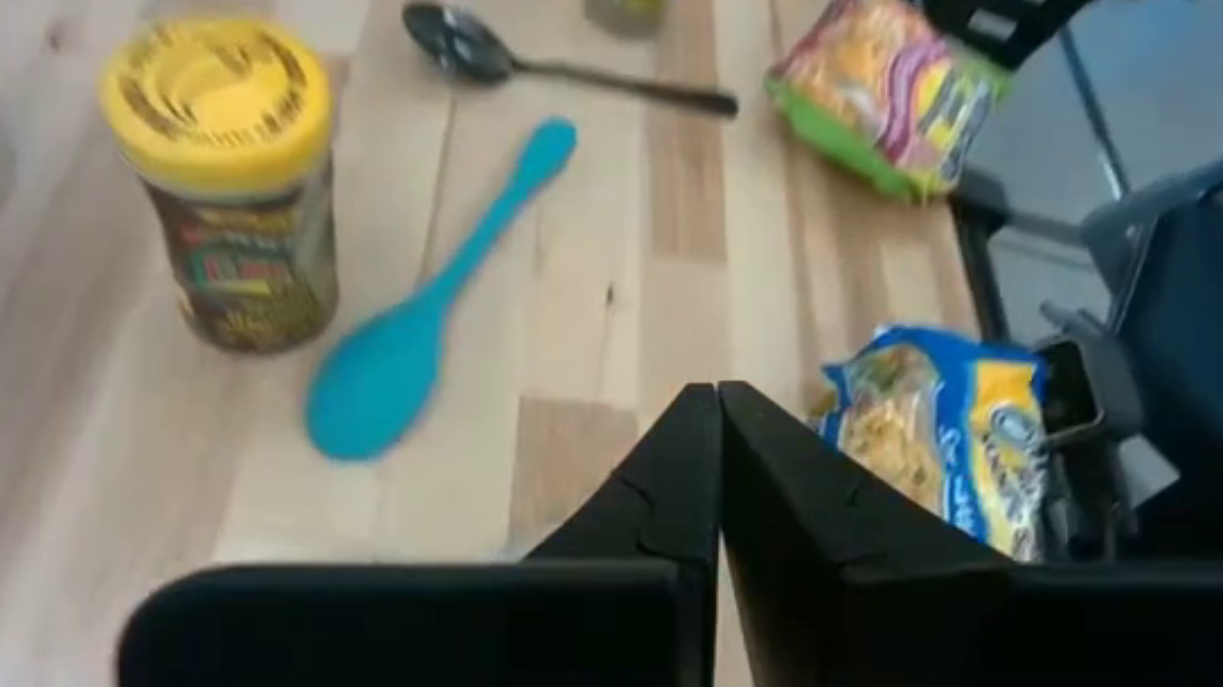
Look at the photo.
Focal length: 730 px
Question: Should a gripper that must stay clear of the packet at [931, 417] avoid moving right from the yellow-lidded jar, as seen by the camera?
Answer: Yes

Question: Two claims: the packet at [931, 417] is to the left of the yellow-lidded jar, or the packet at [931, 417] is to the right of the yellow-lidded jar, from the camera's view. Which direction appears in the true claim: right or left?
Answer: Right

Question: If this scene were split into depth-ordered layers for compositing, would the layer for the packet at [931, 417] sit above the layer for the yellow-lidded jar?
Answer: No

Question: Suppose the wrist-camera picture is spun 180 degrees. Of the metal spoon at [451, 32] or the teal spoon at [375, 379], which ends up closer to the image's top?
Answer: The teal spoon

